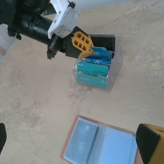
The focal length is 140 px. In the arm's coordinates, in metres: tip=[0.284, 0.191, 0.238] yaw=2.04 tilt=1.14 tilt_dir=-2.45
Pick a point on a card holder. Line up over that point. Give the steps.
Card holder: at (101, 143)
Where the gripper would land: (120, 159)
Error right in the image ≈ -0.033 m
Error up in the image ≈ 0.029 m
Image right, in the arm's axes = (cos(yaw), sin(yaw)) = (cos(2.04), sin(2.04)) = (-0.452, 0.892)
Image up, in the arm's axes = (-sin(yaw), cos(yaw)) = (-0.892, -0.452)
Move = error right · image right + error up · image up = -0.033 · (-0.452, 0.892) + 0.029 · (-0.892, -0.452) = (-0.011, -0.043) m
Target = tip + move = (0.284, 0.191) + (-0.011, -0.043) = (0.273, 0.148) m
Length of the move = √((-0.011)² + (-0.043)²) = 0.044 m
Lined up to begin with (within 0.02 m)? 0.044 ≥ 0.02, so no
